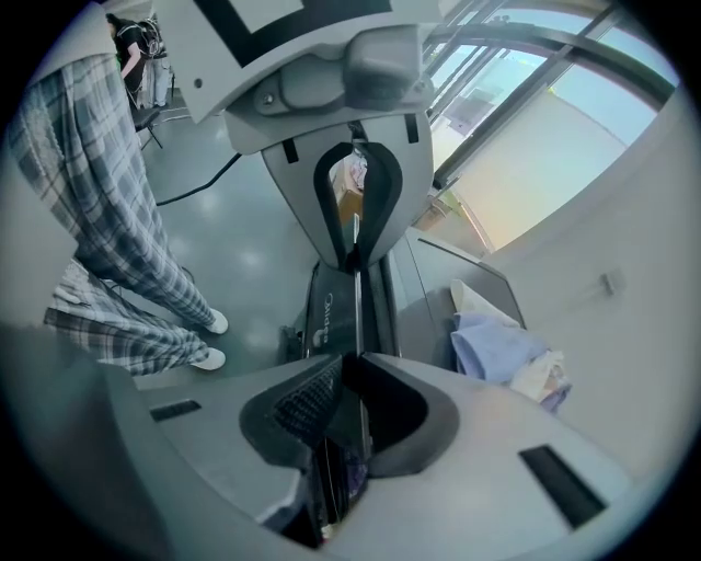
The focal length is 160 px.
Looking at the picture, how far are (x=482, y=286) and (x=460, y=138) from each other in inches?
70.10

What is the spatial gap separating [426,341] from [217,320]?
1035 mm

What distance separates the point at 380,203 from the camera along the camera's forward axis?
0.363 ft

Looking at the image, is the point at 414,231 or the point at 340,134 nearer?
the point at 340,134

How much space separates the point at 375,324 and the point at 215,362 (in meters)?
0.985

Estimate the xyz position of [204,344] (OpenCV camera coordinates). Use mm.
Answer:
(-724, 342, 607)

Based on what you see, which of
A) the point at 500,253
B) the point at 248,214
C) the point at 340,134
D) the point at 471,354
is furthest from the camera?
the point at 248,214

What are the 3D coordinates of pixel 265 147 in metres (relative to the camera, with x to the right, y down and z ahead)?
(-0.047, -0.069, 0.070)

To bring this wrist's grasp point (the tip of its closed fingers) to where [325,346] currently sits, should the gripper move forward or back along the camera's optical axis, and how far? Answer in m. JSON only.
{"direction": "forward", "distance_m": 0.029}

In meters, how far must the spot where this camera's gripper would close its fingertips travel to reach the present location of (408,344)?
0.049

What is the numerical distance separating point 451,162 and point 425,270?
1.646 metres

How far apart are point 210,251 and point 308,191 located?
1.285m

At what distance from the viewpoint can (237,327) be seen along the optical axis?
832 millimetres

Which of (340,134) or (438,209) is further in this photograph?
(438,209)

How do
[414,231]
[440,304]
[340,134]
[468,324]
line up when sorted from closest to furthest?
[340,134] < [468,324] < [440,304] < [414,231]

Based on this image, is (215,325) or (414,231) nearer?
(414,231)

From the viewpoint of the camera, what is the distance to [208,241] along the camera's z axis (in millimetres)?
951

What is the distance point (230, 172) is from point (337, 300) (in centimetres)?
193.6

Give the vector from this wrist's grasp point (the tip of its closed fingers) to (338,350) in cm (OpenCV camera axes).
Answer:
(-0.4, 0.9, 2.1)

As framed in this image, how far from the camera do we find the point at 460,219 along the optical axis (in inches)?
48.77

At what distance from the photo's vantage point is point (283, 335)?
38.5 cm

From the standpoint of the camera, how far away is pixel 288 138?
0.069m

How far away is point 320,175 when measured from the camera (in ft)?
0.297

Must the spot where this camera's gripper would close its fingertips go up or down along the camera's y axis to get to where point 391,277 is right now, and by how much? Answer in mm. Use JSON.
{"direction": "up", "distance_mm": 50}

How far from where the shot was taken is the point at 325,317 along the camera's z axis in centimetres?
14.9

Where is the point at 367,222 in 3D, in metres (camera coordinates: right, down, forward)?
(0.011, -0.040, 0.123)

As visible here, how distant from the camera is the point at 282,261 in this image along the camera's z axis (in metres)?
1.161
